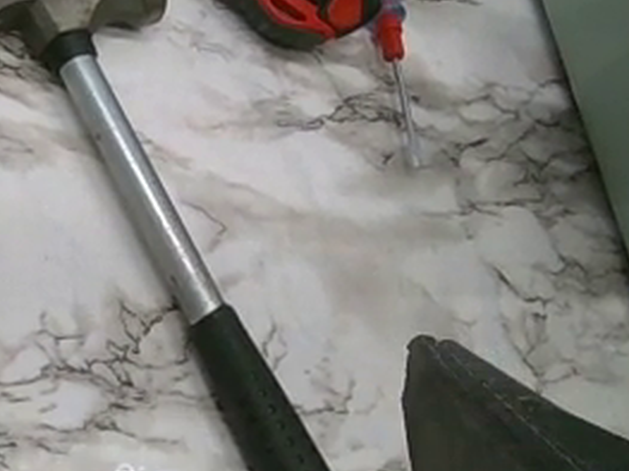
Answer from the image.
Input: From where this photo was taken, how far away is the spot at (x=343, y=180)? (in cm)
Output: 33.9 cm.
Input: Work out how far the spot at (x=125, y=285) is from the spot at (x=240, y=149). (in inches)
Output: 2.8 in.
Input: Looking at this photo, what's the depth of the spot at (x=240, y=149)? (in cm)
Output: 31.7 cm.
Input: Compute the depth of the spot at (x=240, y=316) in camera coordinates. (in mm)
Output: 290 mm.
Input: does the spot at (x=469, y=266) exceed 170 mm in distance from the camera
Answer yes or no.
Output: Yes.
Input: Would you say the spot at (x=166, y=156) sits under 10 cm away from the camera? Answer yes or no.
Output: No.
